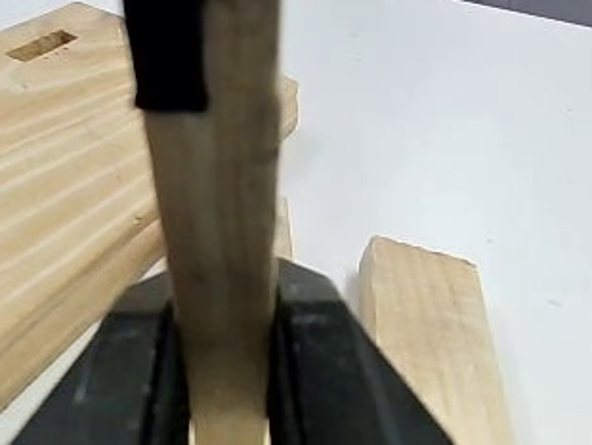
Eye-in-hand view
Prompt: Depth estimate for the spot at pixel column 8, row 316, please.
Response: Somewhere near 154 millimeters.

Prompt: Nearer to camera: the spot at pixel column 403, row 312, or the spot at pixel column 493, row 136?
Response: The spot at pixel column 403, row 312.

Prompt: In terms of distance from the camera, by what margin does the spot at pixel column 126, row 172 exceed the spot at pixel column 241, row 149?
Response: Roughly 144 millimeters.

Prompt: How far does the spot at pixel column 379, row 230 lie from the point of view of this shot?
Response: Somewhere near 250 millimeters.

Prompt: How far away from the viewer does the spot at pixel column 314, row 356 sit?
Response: It's roughly 69 millimeters from the lens.

